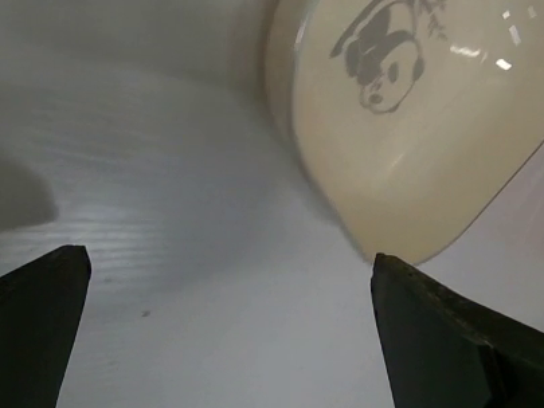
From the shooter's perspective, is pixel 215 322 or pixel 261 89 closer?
pixel 261 89

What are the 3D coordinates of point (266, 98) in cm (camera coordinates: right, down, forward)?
(-0.2, -3.6, 17.9)

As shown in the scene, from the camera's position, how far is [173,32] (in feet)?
0.494

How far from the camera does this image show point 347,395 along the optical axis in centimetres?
31.0

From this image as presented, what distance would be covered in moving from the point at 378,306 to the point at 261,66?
8.6cm

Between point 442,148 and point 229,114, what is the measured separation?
12.1 cm

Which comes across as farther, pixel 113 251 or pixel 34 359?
pixel 113 251

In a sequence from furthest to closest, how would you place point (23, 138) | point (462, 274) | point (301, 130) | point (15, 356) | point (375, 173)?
point (462, 274)
point (375, 173)
point (301, 130)
point (23, 138)
point (15, 356)

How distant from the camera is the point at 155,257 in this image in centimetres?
18.1

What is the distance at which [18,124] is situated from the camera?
0.135 m

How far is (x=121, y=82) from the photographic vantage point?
14.7 cm

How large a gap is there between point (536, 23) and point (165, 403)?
0.229m

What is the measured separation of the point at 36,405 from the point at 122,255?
6.5cm

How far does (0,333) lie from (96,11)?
0.084 metres

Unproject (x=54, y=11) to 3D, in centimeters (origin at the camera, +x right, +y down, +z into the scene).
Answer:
(-5.5, -4.8, 12.9)

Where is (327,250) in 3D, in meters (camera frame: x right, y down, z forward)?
(0.024, 0.021, 0.238)

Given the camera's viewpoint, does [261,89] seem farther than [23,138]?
Yes

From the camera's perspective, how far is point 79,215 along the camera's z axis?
158 mm

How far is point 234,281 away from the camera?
210 millimetres

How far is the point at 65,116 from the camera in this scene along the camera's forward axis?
142 mm

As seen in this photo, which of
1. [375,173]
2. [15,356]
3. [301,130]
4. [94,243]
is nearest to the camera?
[15,356]

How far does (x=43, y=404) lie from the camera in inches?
4.64

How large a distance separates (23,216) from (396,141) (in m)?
0.156
